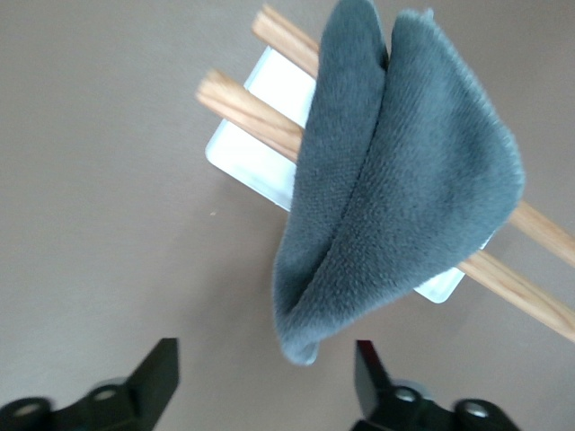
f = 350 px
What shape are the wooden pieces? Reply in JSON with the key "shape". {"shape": "long, straight rods"}
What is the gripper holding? Nothing
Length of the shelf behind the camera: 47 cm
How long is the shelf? 47 cm
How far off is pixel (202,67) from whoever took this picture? 25.8 cm
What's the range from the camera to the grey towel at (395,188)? 12.1 cm
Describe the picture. A blue-grey cloth is draped over two wooden rods with a white object beneath them, above a plain grey-brown surface, with two black gripper fingers at the bottom edge.
